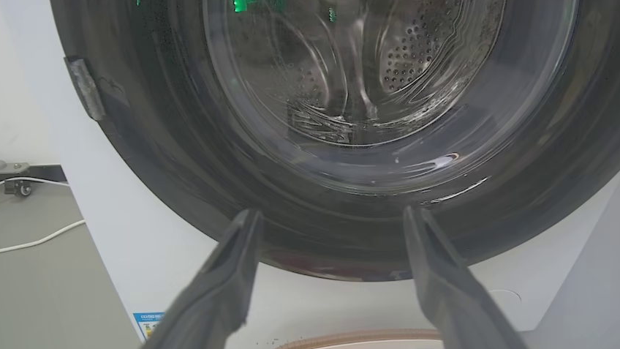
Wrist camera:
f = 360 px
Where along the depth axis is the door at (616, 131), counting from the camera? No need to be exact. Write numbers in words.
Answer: twenty-nine centimetres
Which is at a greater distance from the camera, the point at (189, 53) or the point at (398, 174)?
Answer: the point at (398, 174)
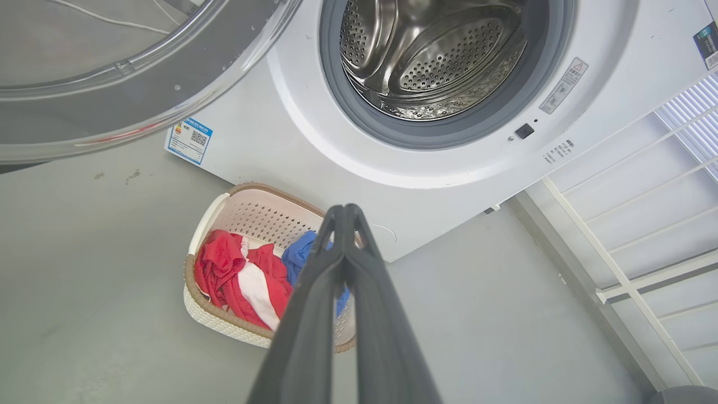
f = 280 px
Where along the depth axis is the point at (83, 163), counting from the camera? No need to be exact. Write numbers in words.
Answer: forty-eight centimetres
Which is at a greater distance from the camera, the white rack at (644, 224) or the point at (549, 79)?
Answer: the white rack at (644, 224)
